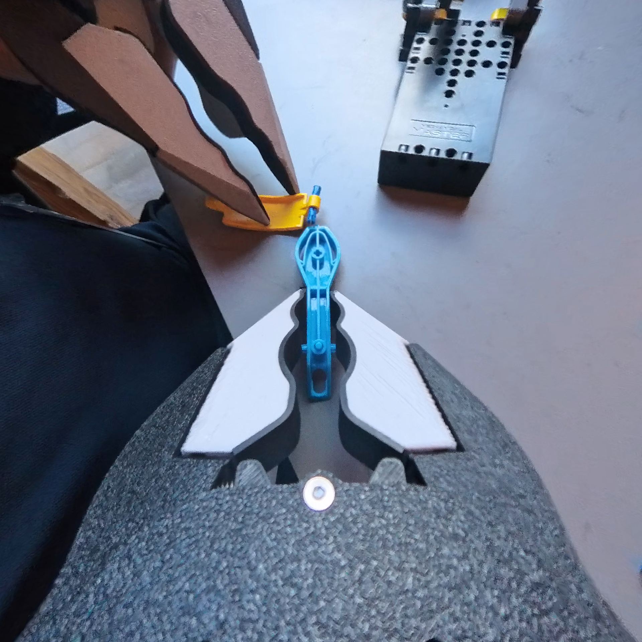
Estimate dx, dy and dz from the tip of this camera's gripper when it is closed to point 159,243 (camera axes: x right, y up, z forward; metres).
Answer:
(-0.155, 0.060, 0.106)

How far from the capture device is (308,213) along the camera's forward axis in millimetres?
166

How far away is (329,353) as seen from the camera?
0.132 m

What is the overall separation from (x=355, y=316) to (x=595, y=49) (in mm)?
247

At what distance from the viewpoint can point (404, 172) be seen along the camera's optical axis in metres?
0.156

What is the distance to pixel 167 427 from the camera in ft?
0.223

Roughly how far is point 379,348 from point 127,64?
0.152 metres

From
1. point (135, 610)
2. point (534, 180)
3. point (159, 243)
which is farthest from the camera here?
point (159, 243)

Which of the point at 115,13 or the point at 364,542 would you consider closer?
the point at 364,542

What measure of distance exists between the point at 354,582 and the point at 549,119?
247 mm

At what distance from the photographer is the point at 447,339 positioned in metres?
0.141

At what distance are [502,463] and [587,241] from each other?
151 millimetres

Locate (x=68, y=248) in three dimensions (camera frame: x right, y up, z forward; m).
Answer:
(-0.162, 0.046, 0.172)

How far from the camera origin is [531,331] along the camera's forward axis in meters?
0.136

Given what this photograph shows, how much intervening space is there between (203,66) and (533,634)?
0.662ft

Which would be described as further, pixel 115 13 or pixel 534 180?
pixel 534 180

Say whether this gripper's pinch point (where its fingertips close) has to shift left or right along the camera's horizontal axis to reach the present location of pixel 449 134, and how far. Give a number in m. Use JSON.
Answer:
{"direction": "right", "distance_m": 0.069}

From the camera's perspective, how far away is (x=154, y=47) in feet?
0.455

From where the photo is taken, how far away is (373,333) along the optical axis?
0.338 feet

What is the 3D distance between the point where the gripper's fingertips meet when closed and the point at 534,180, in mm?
142

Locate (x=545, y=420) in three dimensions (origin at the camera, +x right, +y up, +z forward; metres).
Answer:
(0.104, -0.046, 0.125)

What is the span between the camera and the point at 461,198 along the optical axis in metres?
0.160

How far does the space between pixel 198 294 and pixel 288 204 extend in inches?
4.33

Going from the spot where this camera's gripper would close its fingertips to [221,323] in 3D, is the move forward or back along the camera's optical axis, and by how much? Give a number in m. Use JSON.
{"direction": "forward", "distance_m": 0.068}

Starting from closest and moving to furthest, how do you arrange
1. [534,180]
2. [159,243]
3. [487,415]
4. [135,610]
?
1. [135,610]
2. [487,415]
3. [534,180]
4. [159,243]

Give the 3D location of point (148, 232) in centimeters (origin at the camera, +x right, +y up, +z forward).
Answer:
(-17.8, 9.1, 27.8)

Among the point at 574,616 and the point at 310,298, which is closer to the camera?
the point at 574,616
